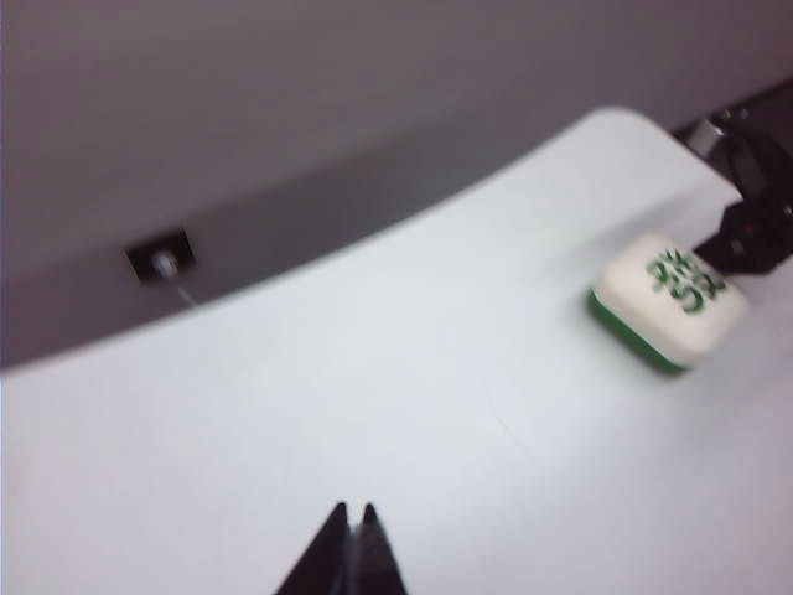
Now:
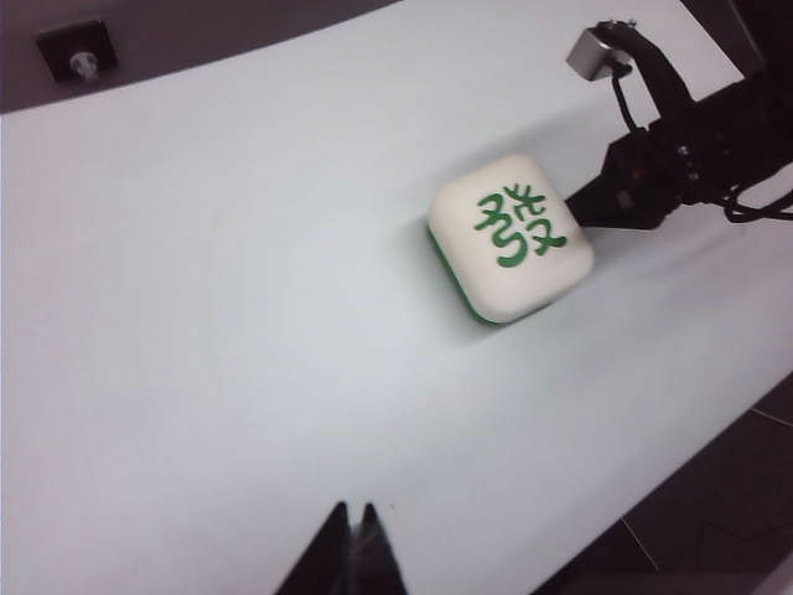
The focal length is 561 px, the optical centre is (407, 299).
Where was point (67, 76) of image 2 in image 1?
[149, 274]
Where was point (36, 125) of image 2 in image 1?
[134, 351]
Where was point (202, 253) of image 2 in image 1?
[283, 461]
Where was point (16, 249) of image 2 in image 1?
[114, 474]
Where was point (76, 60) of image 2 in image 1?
[156, 257]
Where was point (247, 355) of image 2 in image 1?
hidden
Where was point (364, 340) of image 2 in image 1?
[446, 542]
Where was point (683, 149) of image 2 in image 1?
moved
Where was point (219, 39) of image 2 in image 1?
[282, 228]
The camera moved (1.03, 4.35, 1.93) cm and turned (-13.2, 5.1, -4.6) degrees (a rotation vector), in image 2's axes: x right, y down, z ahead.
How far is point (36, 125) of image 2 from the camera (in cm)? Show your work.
Same point in image 1: (134, 351)
Lens distortion: small
Without the rotation = (134, 351) rotated by (13.2, -5.1, 4.6) degrees = (68, 195)
Shift in y = 195 - 125 = 70 px
Pixels from centre = 195 - 299 = -104 px
Depth = (focal length × move down - pixels from centre × move ahead) / shift = (561 × 4.35 - (-104) × 1.93) / 70 = (2440.35 - (-200.72)) / 70 = 2641.07 / 70 = 37.7 cm
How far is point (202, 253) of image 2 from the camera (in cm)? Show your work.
Same point in image 1: (283, 461)
Lens distortion: small
Without the rotation = (283, 461) rotated by (13.2, -5.1, 4.6) degrees = (227, 318)
Shift in y = 318 - 253 = 65 px
Pixels from centre = 318 - 299 = 19 px
Depth = (focal length × move down - pixels from centre × move ahead) / shift = (561 × 4.35 - 19 × 1.93) / 65 = (2440.35 - 36.67) / 65 = 2403.68 / 65 = 37.0 cm
